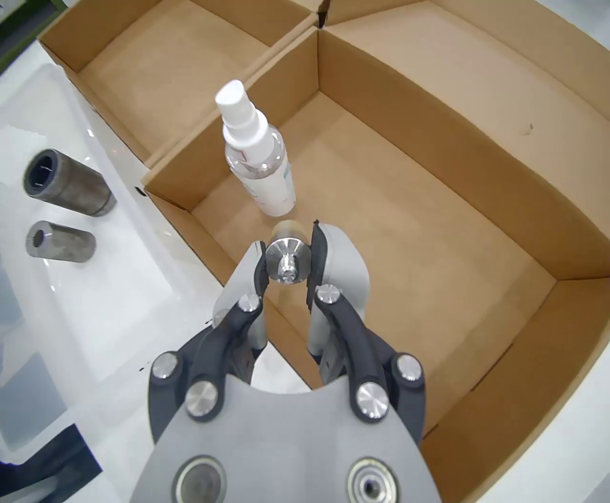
### camera to pixel (x=234, y=202) distance pls
24.3 centimeters

### camera to pixel (x=141, y=276) distance pls
24.6 centimeters

### camera to pixel (x=401, y=81) distance pls
17.7 centimeters

### camera to pixel (x=165, y=132) distance pls
27.0 centimeters

